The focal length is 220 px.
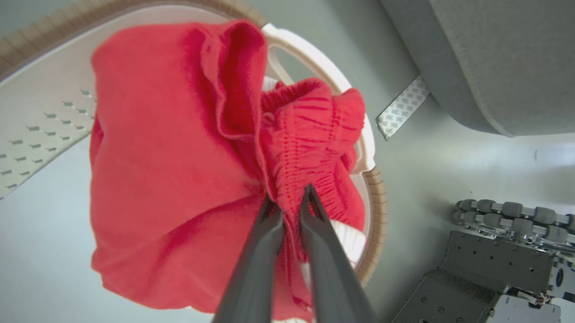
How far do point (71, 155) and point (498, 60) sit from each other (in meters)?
0.413

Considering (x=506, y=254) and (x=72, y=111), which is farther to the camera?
(x=506, y=254)

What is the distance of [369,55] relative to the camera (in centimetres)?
35.1

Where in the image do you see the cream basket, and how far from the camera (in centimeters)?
[45,130], 15.0 centimeters

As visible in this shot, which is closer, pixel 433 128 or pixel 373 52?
pixel 373 52

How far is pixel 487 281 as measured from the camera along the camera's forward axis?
370mm

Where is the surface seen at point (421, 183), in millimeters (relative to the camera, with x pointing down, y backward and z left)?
(22, -406, -251)

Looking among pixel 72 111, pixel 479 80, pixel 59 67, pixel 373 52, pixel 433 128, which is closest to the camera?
pixel 59 67

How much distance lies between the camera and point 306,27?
12.16 inches

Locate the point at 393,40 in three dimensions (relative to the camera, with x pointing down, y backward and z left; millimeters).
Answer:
(-226, -367, -181)

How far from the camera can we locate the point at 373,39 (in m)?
0.353

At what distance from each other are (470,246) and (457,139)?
0.720ft

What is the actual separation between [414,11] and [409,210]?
0.309m

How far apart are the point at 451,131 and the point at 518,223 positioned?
196 mm

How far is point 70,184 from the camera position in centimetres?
16.6

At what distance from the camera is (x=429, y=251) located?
1.412 feet

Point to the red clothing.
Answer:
(180, 157)

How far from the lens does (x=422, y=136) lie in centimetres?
40.2

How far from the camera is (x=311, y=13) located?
1.019 ft
